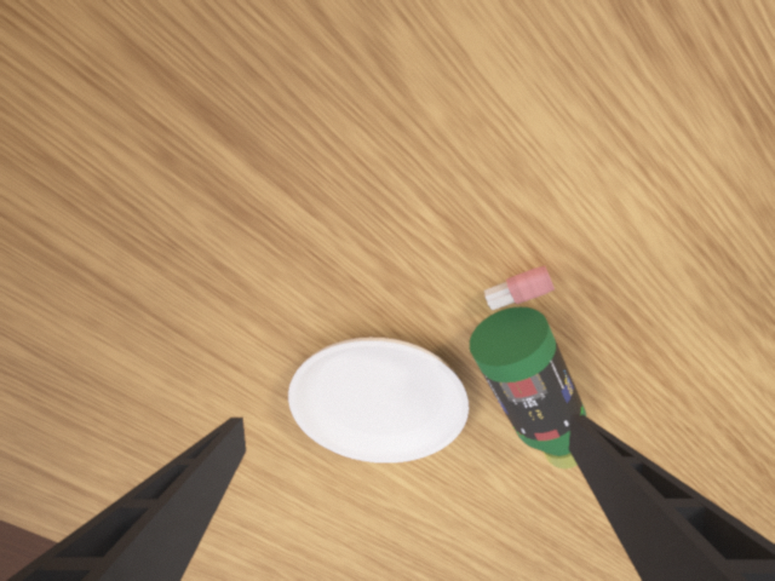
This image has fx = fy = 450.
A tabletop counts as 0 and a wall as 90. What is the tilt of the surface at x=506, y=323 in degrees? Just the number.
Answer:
90
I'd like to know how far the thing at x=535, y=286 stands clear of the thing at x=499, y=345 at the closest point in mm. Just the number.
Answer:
7
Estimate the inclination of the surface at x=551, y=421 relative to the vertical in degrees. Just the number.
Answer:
80
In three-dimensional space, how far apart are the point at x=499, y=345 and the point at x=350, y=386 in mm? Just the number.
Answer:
126
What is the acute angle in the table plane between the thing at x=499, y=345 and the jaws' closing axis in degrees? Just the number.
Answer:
64
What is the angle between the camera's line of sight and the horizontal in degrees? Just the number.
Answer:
55
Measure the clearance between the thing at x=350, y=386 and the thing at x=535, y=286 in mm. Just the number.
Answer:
50
